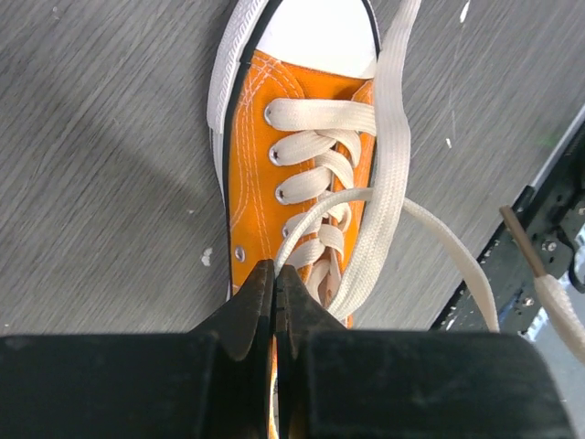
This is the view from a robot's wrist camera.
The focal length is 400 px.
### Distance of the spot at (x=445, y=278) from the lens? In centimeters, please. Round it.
It's roughly 31 centimeters from the lens.

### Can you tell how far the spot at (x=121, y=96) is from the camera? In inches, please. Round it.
About 7 inches from the camera.

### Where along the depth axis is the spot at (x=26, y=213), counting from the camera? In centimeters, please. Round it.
That's 17 centimeters.

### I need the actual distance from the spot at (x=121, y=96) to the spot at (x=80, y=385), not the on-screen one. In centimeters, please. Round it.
About 17 centimeters.

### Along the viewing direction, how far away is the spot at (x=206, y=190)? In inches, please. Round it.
Around 8 inches.

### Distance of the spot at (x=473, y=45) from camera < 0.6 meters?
yep

